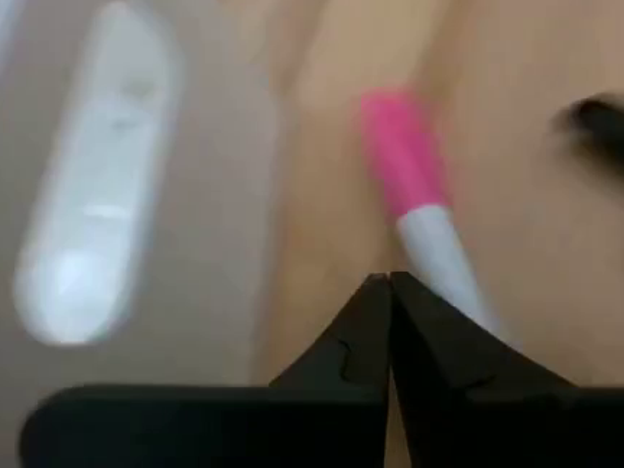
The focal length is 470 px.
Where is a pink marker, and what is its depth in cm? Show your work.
Position in the image: (400, 145)
Edge pixels: (398, 230), (448, 211)
Apparent size = sqrt((448 - 398)**2 + (230 - 211)**2) = 53 px
True size ~ 1.3 cm
Distance from the camera = focal length * true size / apparent size = 470 * 1.3 / 53 = 11.5 cm
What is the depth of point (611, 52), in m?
0.11
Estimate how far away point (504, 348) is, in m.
0.07
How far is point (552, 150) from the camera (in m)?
0.12
